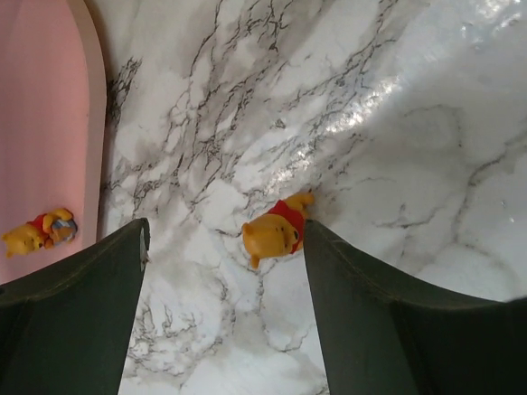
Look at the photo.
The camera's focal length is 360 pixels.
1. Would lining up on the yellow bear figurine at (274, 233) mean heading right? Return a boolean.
true
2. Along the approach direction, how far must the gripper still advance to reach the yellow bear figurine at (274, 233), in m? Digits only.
0.013
